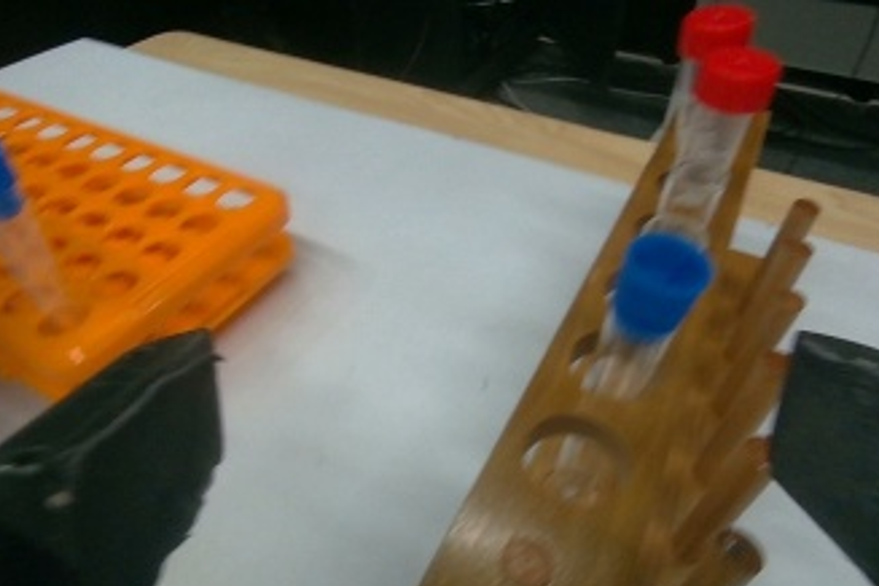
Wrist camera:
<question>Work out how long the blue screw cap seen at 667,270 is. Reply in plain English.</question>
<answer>About 0.9 inches, I think.</answer>
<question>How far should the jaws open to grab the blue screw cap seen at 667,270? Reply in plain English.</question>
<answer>0.6 inches</answer>
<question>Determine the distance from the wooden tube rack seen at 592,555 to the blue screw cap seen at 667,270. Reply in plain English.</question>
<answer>Somewhere around 2.2 inches.</answer>
